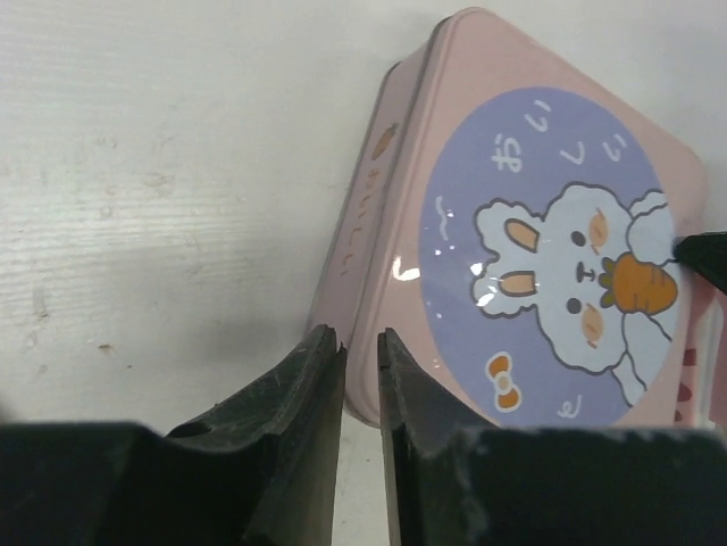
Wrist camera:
- farther object (the surface at (243,437) | the surface at (265,122)): the surface at (265,122)
- the surface at (437,79) z-depth: 20.4 cm
- the surface at (588,131) range from camera: 23.8 cm
- the surface at (57,155) distance from lens: 19.9 cm
- the surface at (610,115) depth (from camera): 24.4 cm
- range to the surface at (427,360): 19.4 cm
- the surface at (427,360) ↔ the surface at (588,131) distance: 14.1 cm
